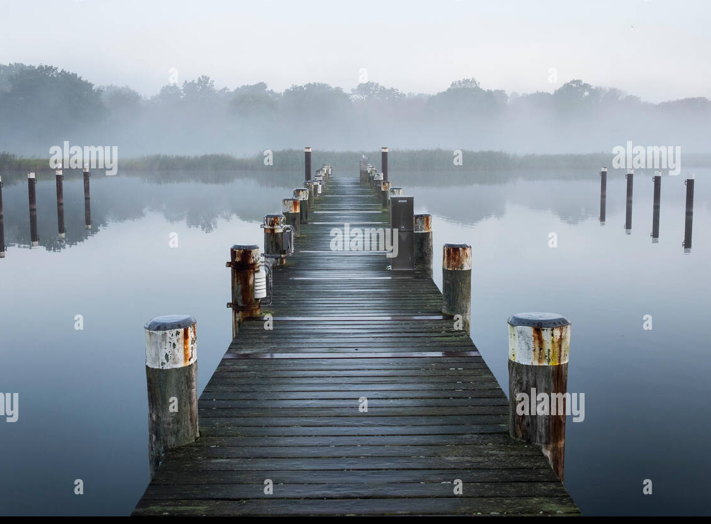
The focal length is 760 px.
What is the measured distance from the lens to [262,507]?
443 cm

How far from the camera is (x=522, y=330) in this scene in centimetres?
524

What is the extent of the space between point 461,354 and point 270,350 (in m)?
2.00

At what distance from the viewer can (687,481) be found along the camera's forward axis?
7.70 meters

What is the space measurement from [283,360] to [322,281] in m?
4.72

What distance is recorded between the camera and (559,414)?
5.29m

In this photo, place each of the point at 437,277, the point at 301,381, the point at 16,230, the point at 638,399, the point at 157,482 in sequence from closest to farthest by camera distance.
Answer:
the point at 157,482 < the point at 301,381 < the point at 638,399 < the point at 437,277 < the point at 16,230

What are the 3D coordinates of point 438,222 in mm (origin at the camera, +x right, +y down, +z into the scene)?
(3452, -1645, 31545)

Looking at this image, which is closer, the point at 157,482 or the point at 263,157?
the point at 157,482

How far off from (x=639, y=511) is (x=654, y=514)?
0.13m

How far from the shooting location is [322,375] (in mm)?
7122

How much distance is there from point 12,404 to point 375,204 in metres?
16.1

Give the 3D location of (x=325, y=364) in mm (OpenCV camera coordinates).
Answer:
(-293, 1015, 7478)

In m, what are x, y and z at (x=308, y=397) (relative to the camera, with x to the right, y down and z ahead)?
(-0.40, 1.16, 6.50)

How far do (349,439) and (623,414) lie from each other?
17.7 feet

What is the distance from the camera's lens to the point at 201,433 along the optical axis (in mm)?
5633

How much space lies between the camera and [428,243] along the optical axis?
1308 centimetres

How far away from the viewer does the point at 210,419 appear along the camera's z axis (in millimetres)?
5949

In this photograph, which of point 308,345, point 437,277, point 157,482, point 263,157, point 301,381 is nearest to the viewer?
point 157,482

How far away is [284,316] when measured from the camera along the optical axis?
31.8ft

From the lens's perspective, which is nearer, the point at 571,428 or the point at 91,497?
the point at 91,497

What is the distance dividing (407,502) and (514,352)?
1425 mm
